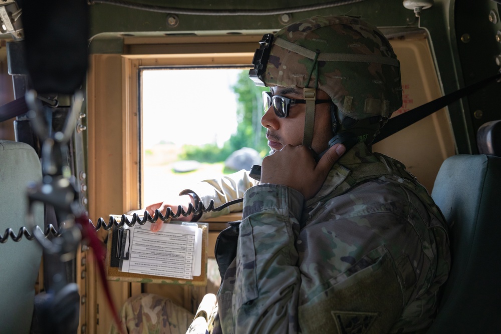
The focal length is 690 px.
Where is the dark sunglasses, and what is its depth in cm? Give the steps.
Position in the image: (283, 103)
Endpoints: (262, 103), (331, 102)
Span in the image = √((331 - 262)² + (103 - 102)²) = 69 px
Real span ≈ 13.4 cm
Depth = focal length × real span / span in the image = 690 × 13.4 / 69 = 134.0 cm
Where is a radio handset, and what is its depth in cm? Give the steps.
Position in the image: (332, 142)
Endpoints: (249, 175), (355, 137)
Span in the image = √((355 - 249)² + (175 - 137)²) = 113 px
Real span ≈ 21.6 cm
Depth = focal length × real span / span in the image = 690 × 21.6 / 113 = 131.9 cm
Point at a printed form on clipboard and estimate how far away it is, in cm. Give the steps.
Position in the image: (162, 250)
Endpoints: (117, 249), (201, 251)
Span in the image = √((201 - 117)² + (251 - 249)²) = 84 px
Real span ≈ 20.1 cm
Depth = focal length × real span / span in the image = 690 × 20.1 / 84 = 165.1 cm
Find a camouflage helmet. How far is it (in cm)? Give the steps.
Position in the image: (334, 64)
Endpoints: (261, 43), (401, 85)
Span in the image = √((401 - 261)² + (85 - 43)²) = 146 px
Real span ≈ 28.0 cm
Depth = focal length × real span / span in the image = 690 × 28.0 / 146 = 132.3 cm
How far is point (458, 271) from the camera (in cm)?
120.0
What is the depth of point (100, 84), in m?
1.752
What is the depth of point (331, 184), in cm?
127.9
